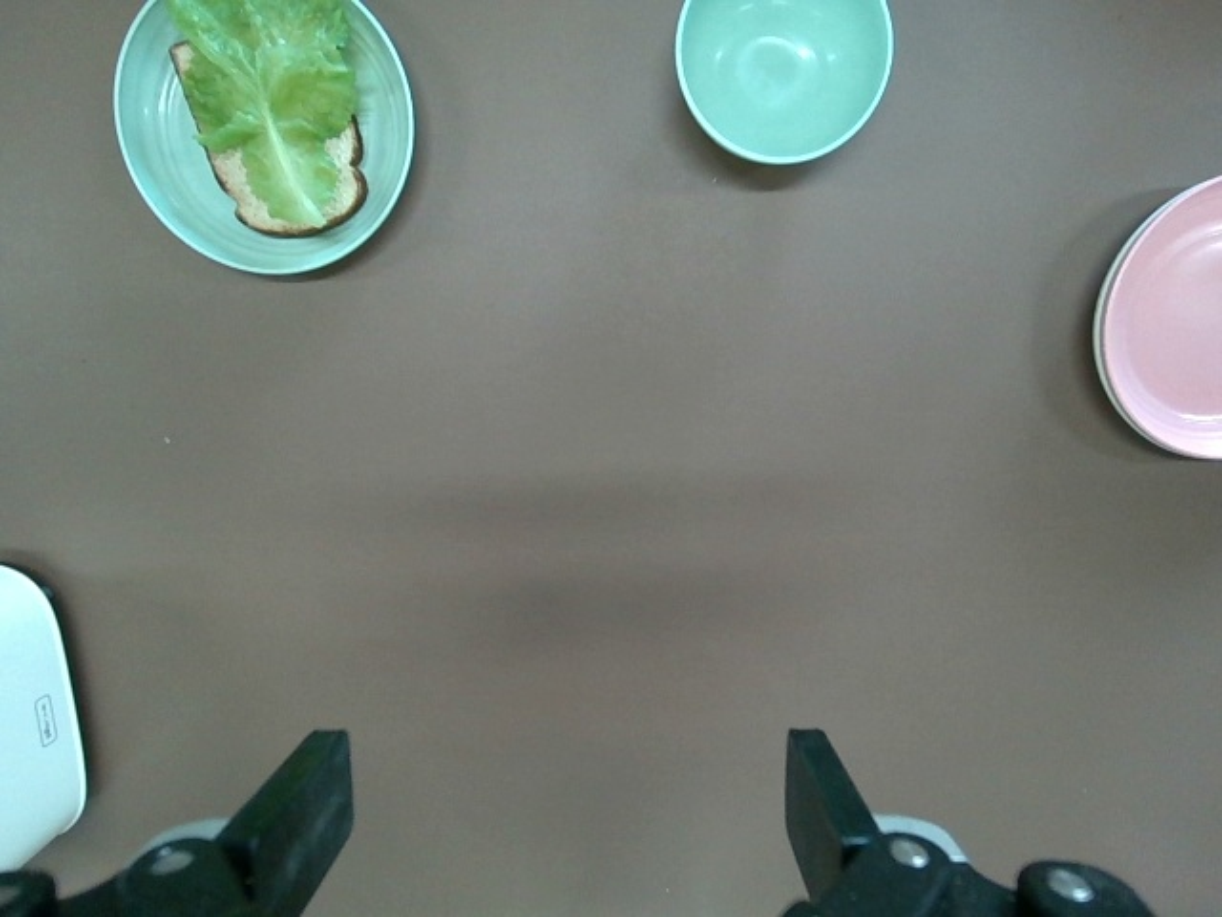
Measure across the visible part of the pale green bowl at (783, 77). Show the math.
Physical size ~ 12.7 cm
Opposite edges: (680, 82), (886, 82)
Apparent size = 886 - 680 = 206 px
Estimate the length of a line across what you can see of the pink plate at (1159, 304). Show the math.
Physical size ~ 15.9 cm
Opposite edges: (1158, 213), (1158, 444)
Apparent size = 444 - 213 = 231 px
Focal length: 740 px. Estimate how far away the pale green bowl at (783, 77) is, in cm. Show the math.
Depth = focal length * physical size / apparent size = 740 * 12.7 / 206 = 45.6 cm
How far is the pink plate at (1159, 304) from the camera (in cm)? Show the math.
Depth = focal length * physical size / apparent size = 740 * 15.9 / 231 = 50.9 cm
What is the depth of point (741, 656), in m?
0.579
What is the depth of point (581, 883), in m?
0.617
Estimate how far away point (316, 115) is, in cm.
48.7
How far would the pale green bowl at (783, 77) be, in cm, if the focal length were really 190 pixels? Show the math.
Depth = focal length * physical size / apparent size = 190 * 12.7 / 206 = 11.7 cm
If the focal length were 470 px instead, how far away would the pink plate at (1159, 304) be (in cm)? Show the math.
Depth = focal length * physical size / apparent size = 470 * 15.9 / 231 = 32.4 cm
